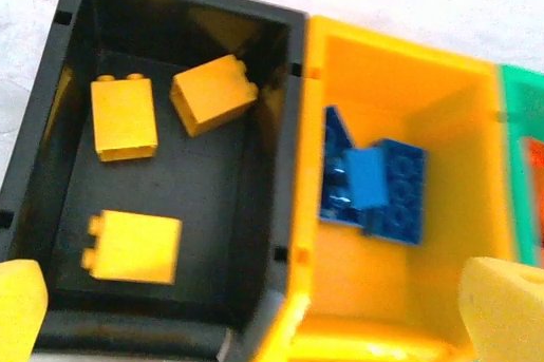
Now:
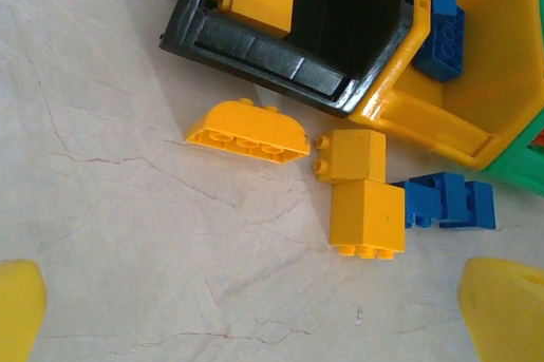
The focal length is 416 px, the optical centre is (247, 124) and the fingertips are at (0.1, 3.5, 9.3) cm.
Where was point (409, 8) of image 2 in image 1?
[281, 272]
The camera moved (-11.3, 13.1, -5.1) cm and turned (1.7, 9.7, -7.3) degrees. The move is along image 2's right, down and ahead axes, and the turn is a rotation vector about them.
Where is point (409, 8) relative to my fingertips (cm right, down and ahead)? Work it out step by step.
In image 1: (281, 272)
Lens distortion: small
With the camera's turn undone = (281, 272) rotated by (-1.7, -9.7, 7.3) degrees = (190, 285)
Parallax in y = 285 - 8 = 277 px
Pixels from centre = 285 - 124 = 161 px
Depth = (focal length × move down - pixels from centre × move ahead) / parallax = (416 × 13.1 - 161 × (-5.1)) / 277 = (5449.6 - (-821.1)) / 277 = 6270.7 / 277 = 22.6 cm
Right of the camera = (x - centre x) × depth / focal length = (409 - 247) × 22.6 / 416 = 8.8 cm
Down from the camera = (y - centre y) × depth / focal length = (8 - 124) × 22.6 / 416 = -6.3 cm
From the fingertips = (right, down, depth) - fingertips = (8.8, -6.3, 22.6) - (0.1, 3.5, 9.3) = (8.7, -9.8, 13.3) cm
Between the fingers? no
